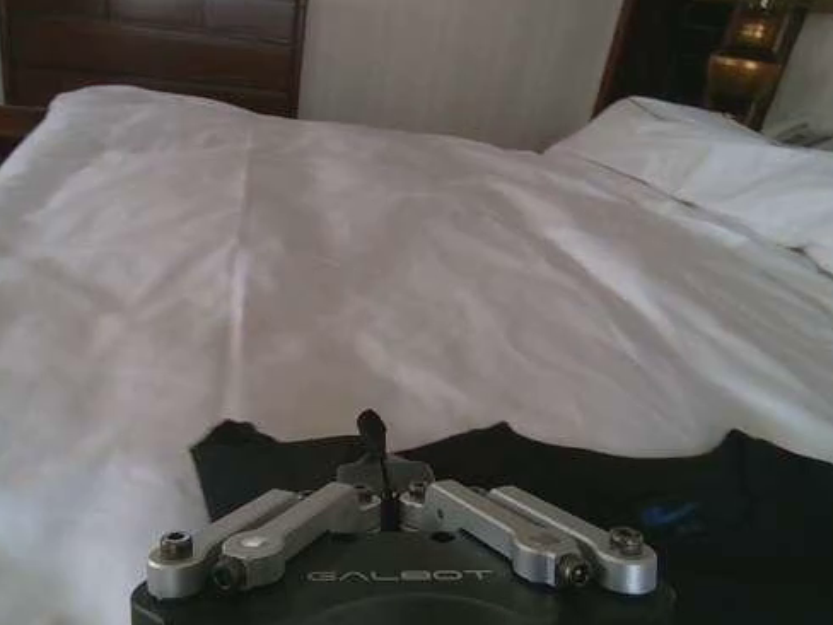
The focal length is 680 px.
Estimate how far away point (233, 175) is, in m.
0.85
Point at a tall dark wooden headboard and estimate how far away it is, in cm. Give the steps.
Location: (87, 19)
Endpoints: (1, 25), (303, 37)
Apparent span = sqrt((303 - 1)^2 + (37 - 25)^2) = 302 px
Real span: about 113.0 cm
Depth = focal length * real span / apparent span = 680 * 113.0 / 302 = 254.4 cm
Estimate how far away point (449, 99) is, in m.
3.34
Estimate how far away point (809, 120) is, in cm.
214.7
